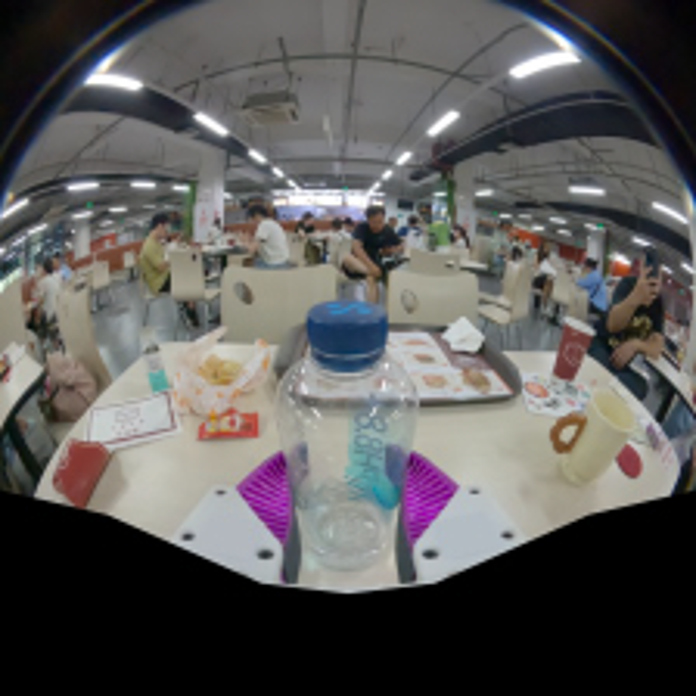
- Give the depth of the paper sheet at x=132, y=414 relative to the camera. In cm, please.
- 29.4 cm
- How far off is the tray at x=458, y=380 from whoever took this picture? In cm, please.
- 43.4 cm
- So how far away from us is the blue cap at x=349, y=330 in this picture? In cm, please.
- 8.4 cm
- Quick check: how far is the tray at x=458, y=380 from the paper sheet at x=132, y=414? In cm, please.
- 52.9 cm
- Let me check the distance from the blue cap at x=349, y=330 to the food bowl at x=225, y=374. In cm, please.
- 33.4 cm
